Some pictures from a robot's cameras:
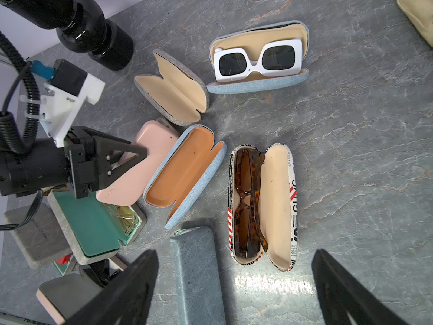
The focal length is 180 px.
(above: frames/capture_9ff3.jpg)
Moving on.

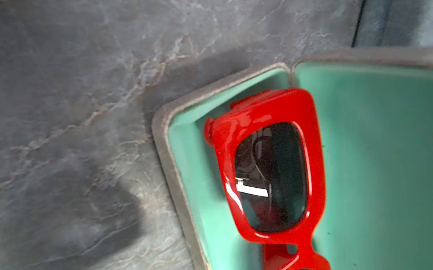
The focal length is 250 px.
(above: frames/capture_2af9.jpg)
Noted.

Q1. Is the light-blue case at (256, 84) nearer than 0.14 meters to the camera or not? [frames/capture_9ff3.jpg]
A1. No

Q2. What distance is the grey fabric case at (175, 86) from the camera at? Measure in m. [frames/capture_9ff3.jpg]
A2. 0.374 meters

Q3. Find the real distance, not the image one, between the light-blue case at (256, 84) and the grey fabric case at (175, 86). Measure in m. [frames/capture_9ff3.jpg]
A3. 0.187 meters

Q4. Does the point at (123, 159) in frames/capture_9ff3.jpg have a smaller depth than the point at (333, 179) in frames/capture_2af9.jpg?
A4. No

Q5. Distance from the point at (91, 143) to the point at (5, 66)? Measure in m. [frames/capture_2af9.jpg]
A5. 0.035 meters

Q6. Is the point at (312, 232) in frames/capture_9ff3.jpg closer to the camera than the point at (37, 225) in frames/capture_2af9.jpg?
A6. No

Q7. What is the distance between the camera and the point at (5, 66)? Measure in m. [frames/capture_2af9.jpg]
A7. 0.067 meters

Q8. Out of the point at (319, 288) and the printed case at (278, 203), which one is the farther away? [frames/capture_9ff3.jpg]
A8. The printed case at (278, 203)

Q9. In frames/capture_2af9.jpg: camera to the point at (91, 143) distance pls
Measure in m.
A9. 0.087 meters

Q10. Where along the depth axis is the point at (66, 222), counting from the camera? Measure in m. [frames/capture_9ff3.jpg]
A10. 0.345 meters

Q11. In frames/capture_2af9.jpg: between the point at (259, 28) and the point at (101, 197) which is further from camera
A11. The point at (259, 28)

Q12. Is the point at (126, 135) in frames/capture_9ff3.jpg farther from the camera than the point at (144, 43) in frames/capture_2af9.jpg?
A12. Yes

